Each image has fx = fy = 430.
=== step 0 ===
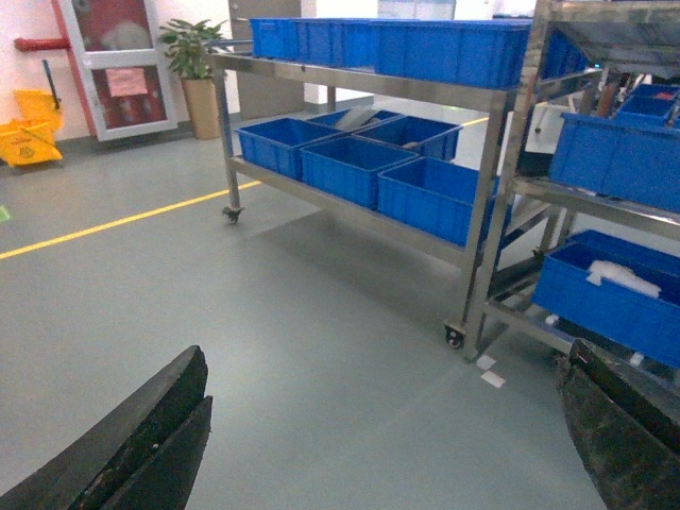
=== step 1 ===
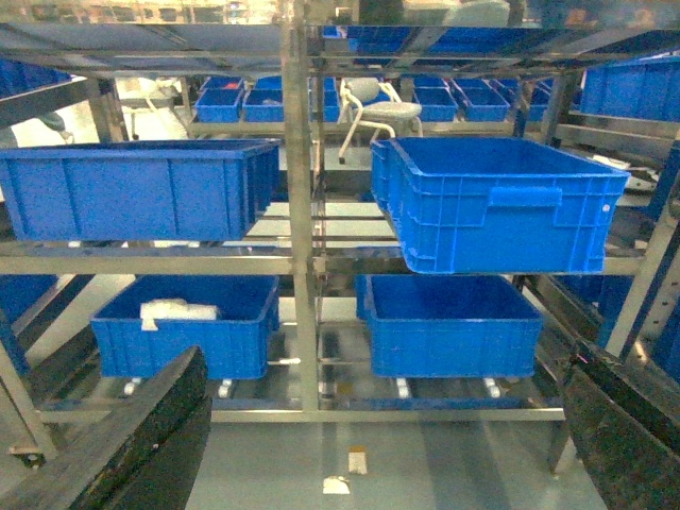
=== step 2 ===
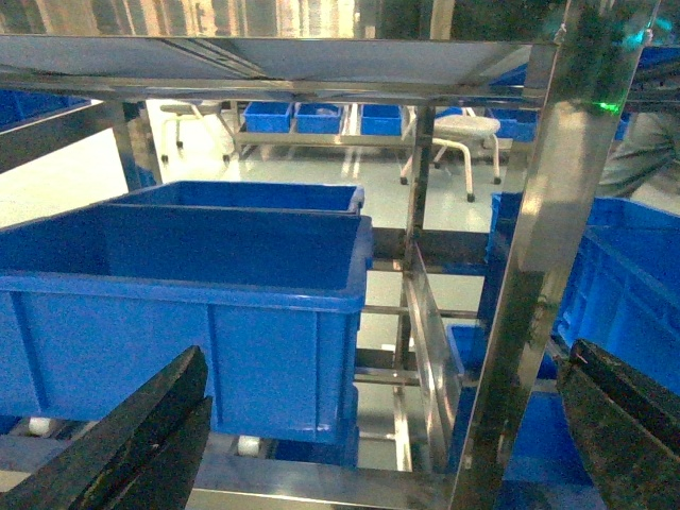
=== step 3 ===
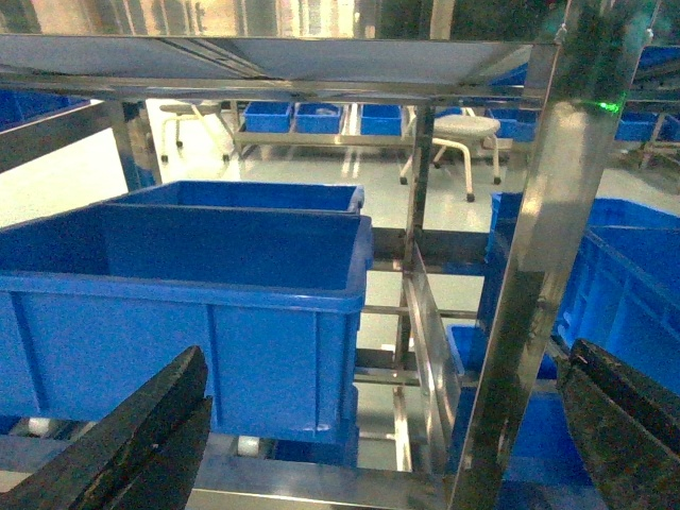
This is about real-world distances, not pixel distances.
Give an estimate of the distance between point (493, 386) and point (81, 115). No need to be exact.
1.0 meters
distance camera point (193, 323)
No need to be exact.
0.4 meters
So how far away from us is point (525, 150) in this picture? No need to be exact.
0.2 meters
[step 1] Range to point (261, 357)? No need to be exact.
1.1 meters
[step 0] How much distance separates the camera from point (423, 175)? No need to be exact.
1.8 meters
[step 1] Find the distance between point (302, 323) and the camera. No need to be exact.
0.9 meters
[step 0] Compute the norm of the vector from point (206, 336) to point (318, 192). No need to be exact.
0.8 meters
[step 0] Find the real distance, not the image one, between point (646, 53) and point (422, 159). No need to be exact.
0.8 meters
